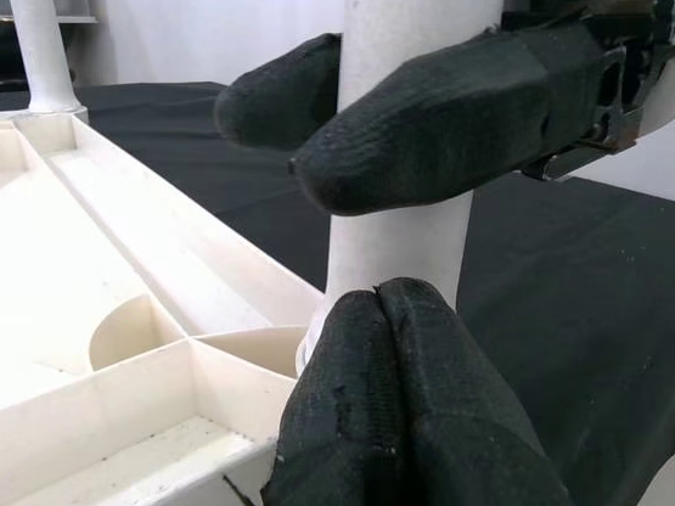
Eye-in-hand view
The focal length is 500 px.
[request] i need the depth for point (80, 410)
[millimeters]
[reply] Approx. 150 millimeters
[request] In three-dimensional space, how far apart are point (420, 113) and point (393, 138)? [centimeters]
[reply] Approx. 0.6 centimeters
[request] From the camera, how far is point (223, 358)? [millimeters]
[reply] Approx. 152 millimeters
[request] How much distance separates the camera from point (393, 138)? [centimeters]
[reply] Approx. 8.2 centimeters
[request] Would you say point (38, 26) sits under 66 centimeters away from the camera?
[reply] Yes
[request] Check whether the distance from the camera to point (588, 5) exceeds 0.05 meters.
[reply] Yes
